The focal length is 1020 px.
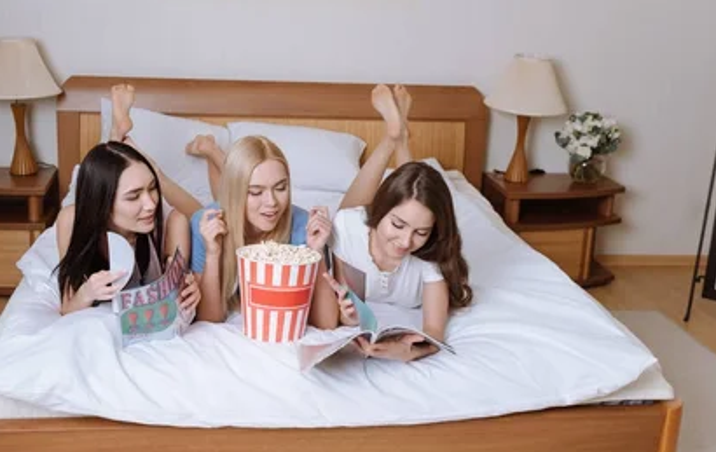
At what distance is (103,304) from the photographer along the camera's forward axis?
7.95 feet

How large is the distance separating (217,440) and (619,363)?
0.92 metres

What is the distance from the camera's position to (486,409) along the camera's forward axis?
2247 millimetres

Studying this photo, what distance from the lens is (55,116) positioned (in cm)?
392

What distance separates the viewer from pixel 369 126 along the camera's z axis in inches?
157

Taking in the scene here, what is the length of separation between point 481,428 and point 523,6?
2.30m

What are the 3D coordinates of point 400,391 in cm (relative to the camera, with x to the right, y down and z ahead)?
(9, 37, 224)

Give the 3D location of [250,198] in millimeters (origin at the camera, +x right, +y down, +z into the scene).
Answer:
(-249, -65, 2360)

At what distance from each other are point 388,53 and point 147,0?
0.95 m

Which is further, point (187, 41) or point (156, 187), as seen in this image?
point (187, 41)

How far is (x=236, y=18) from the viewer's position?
393 cm

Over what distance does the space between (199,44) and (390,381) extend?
209 cm

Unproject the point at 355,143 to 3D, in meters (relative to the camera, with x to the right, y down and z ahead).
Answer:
(-0.01, -0.31, 3.84)

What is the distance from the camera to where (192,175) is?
3.56 m

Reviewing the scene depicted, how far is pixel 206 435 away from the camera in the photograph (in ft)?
7.15

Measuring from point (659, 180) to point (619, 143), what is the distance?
1.44ft

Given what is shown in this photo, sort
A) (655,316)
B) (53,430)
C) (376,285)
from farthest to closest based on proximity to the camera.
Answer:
(655,316)
(376,285)
(53,430)

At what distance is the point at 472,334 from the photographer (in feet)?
8.08

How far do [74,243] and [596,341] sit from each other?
1.23m

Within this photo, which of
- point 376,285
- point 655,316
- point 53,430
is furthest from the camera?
point 655,316

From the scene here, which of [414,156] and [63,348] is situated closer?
[63,348]

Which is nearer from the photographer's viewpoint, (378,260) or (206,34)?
(378,260)

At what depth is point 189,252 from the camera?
2.45 m
